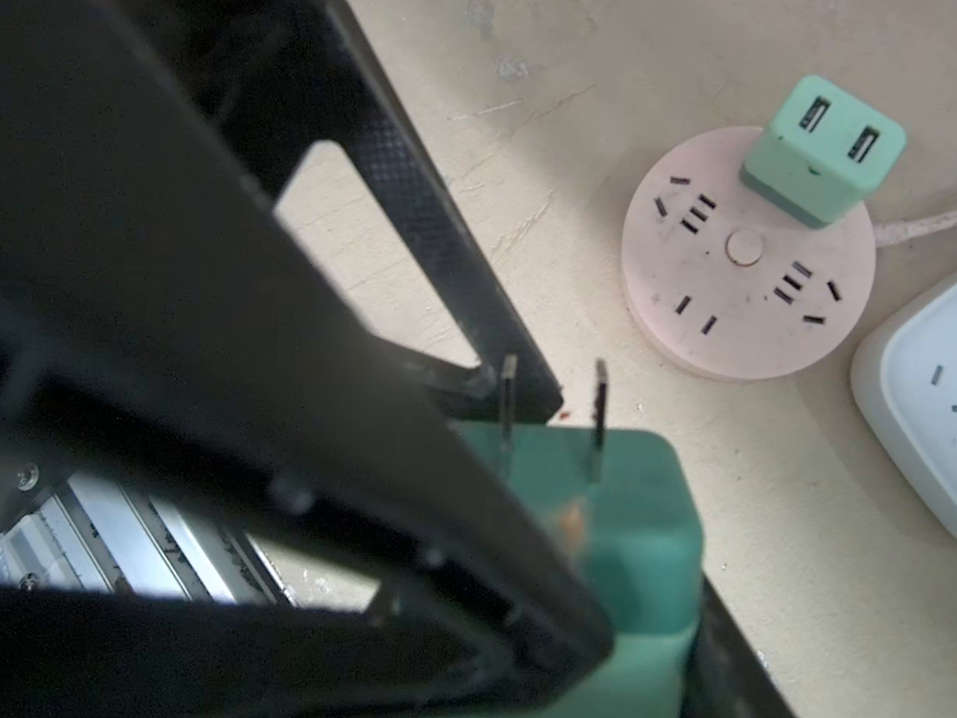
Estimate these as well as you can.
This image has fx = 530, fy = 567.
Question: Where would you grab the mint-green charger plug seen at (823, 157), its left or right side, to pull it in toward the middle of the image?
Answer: left

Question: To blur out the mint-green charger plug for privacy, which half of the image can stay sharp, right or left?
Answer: left

